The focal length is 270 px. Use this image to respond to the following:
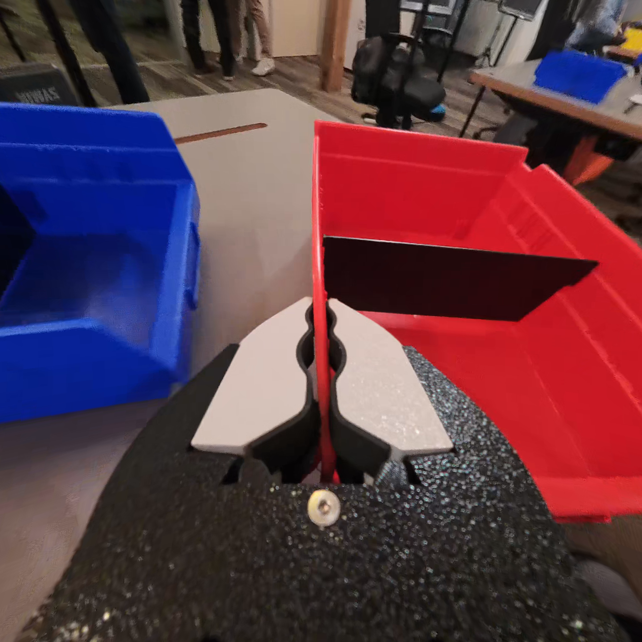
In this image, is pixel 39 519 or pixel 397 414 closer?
pixel 397 414

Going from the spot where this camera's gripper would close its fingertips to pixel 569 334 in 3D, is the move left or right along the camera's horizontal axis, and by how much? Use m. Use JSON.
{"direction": "right", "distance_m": 0.185}

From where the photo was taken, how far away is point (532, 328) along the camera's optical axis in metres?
0.229

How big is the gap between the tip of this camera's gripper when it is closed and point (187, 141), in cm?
43.1

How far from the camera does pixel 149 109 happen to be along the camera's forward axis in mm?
465

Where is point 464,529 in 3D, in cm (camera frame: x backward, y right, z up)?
(-4.7, 2.5, -3.6)

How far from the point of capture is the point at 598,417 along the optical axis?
0.585 ft

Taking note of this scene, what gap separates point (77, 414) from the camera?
0.171 metres

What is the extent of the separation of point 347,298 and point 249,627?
0.652 feet

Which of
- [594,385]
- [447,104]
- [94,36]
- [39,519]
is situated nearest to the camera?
[39,519]

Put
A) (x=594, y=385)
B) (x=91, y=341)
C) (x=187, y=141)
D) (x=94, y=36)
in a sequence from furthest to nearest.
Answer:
(x=94, y=36) → (x=187, y=141) → (x=594, y=385) → (x=91, y=341)

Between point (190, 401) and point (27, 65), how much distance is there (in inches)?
17.22

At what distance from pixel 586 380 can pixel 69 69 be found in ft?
7.208

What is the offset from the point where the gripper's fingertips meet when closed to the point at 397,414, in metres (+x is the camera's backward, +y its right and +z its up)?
(0.072, 0.020, -0.034)

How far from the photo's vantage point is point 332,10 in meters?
2.558

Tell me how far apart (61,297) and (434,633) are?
297 mm

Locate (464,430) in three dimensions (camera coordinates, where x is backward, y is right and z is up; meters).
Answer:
(-0.068, 0.036, -0.027)

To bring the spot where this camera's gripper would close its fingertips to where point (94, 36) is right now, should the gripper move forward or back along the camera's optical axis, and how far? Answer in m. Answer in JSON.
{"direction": "forward", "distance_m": 1.166}

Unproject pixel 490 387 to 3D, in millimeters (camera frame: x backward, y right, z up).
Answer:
(-209, 131, -51)

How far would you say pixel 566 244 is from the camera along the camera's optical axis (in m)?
0.210

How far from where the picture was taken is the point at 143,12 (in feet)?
11.576

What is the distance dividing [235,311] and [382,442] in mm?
196

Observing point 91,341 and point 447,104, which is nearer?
point 91,341

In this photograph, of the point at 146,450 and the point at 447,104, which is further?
the point at 447,104

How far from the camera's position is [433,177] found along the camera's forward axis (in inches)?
10.88

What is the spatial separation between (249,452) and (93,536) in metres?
0.030

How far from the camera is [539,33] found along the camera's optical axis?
1.992 m
